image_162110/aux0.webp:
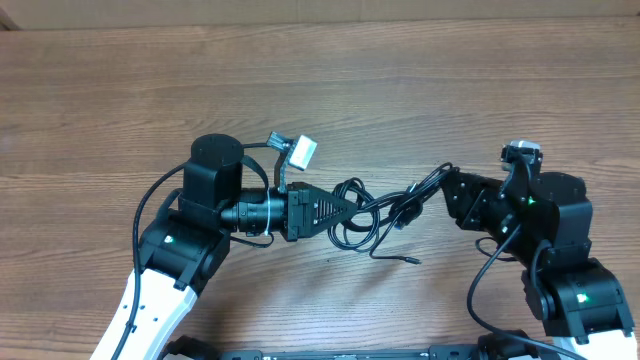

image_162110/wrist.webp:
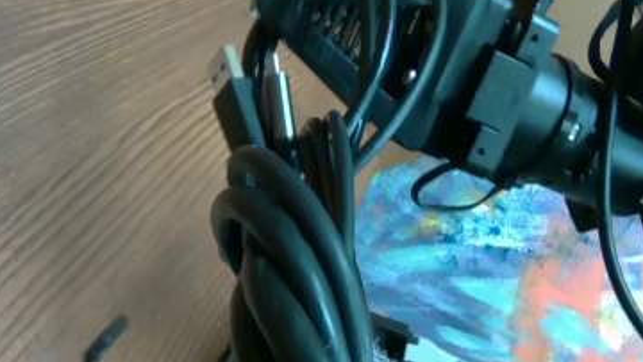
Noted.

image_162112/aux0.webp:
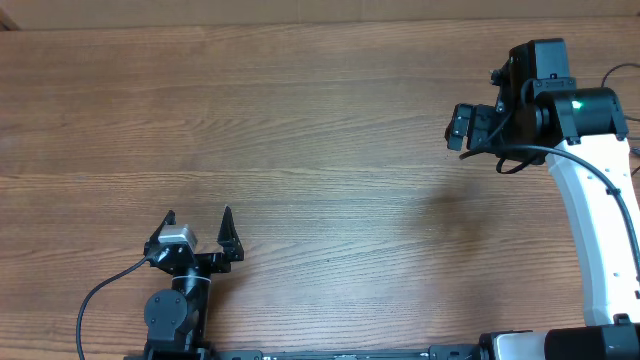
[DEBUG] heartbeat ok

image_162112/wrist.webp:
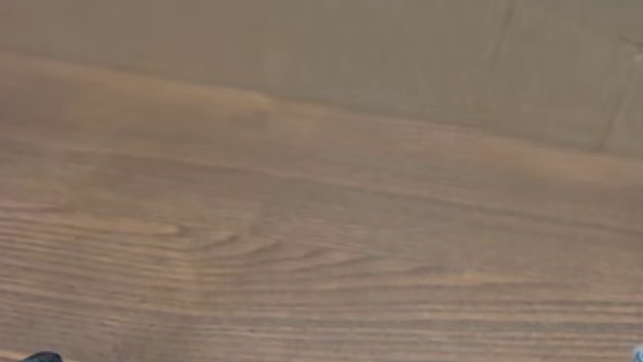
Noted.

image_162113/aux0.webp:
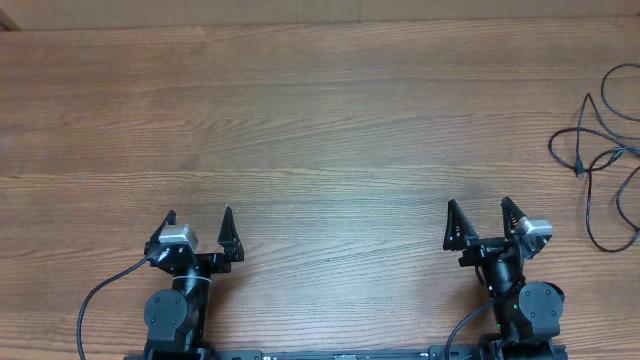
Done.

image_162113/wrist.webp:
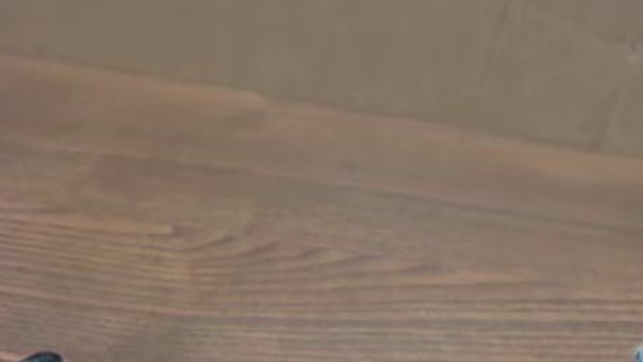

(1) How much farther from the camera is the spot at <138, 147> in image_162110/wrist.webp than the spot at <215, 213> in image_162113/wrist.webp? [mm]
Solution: 81 mm
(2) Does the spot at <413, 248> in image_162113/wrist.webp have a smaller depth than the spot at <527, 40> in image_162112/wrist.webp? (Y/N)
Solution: Y
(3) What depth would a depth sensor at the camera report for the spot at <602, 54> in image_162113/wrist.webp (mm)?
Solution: 584 mm
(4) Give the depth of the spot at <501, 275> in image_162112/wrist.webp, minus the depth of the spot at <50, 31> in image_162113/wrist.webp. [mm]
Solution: -208 mm
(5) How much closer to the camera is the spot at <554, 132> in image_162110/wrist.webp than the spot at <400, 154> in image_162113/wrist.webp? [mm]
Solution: 309 mm
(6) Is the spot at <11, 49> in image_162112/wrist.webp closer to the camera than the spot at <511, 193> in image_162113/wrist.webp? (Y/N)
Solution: N
